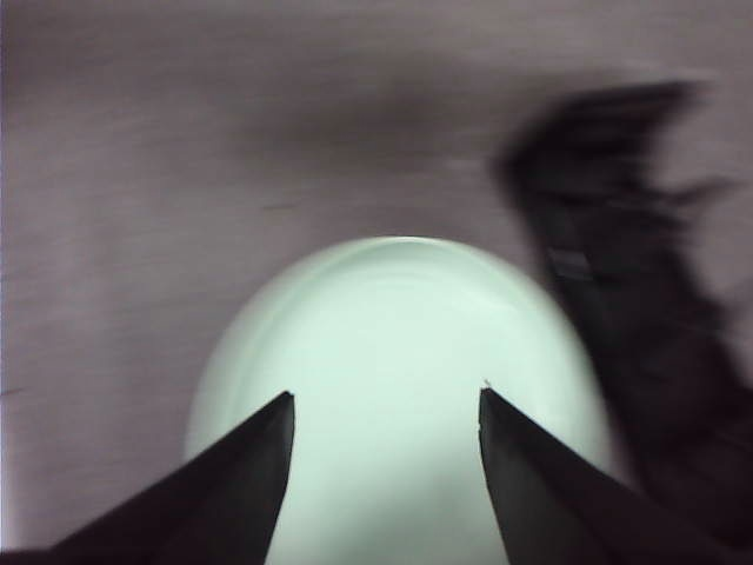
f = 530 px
### Would moving the gripper 30 centimetres in its pointing direction leave it still before the green plate at (387, 317)?
Nope.

